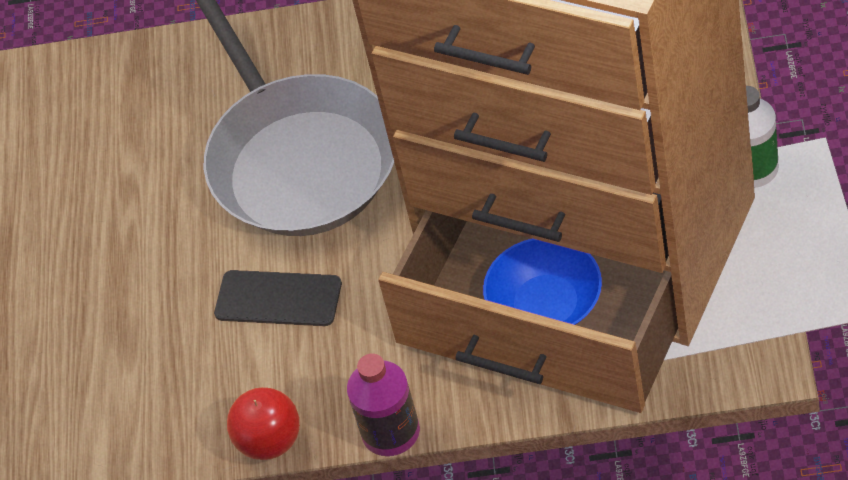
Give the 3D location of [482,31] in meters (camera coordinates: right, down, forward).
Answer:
(0.059, -0.210, 2.662)

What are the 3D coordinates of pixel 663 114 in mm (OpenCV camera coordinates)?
(243, -127, 2682)

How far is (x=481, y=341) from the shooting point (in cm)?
296.9

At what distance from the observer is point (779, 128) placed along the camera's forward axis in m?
4.12

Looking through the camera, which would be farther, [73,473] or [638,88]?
[73,473]

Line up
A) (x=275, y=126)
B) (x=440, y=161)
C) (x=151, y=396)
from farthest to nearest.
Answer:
1. (x=275, y=126)
2. (x=151, y=396)
3. (x=440, y=161)

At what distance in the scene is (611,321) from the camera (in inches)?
119.17

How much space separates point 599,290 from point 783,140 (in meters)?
1.17

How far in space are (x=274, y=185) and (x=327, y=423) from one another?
1.168 feet

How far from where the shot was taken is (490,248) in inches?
122.59

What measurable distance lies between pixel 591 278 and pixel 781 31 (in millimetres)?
1305

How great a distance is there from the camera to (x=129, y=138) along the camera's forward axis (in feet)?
10.89

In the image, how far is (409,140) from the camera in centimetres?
288.2

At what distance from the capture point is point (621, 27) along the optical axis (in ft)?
8.40

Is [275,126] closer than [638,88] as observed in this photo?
No

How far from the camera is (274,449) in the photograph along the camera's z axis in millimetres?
2960

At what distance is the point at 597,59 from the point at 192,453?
2.399ft
